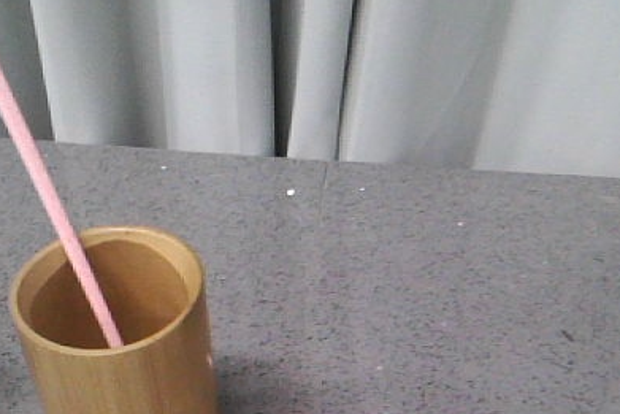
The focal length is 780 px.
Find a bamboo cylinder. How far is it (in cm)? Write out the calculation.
Location: (149, 384)
Opposite edges: (37, 388), (212, 370)
Size in pixels = sqrt((212 - 37)**2 + (388 - 370)**2) = 176 px
Real size ~ 7.3 cm
Depth = focal length * real size / size in pixels = 780 * 7.3 / 176 = 32.4 cm
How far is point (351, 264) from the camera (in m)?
0.543
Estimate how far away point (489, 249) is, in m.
0.558
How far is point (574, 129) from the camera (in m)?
0.629
